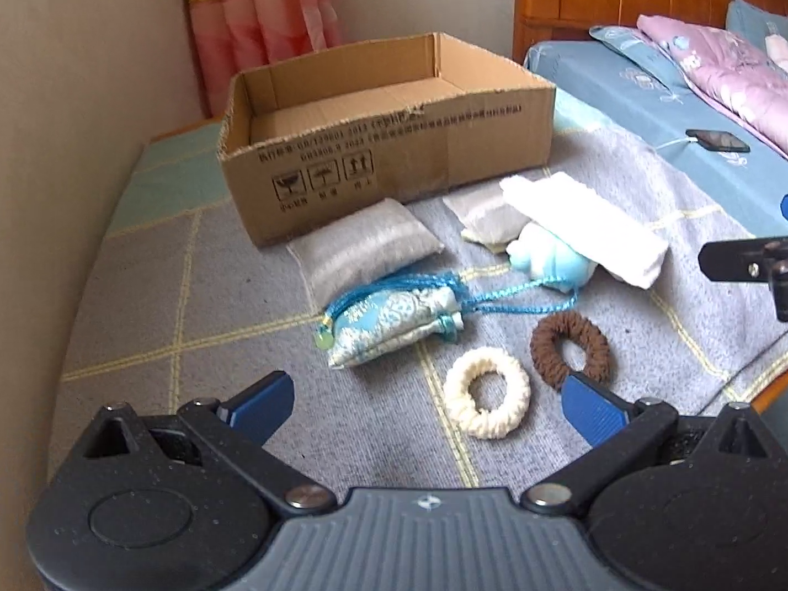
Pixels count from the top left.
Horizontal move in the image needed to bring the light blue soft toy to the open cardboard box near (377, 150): left.
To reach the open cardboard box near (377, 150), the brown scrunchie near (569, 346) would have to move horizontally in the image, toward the left.
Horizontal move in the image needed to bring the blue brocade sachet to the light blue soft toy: right.
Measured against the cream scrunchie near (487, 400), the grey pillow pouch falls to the left in the image.
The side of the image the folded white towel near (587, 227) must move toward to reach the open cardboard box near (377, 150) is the left.
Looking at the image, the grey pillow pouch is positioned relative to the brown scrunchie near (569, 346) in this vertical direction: up.
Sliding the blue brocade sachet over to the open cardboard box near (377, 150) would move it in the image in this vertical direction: up.
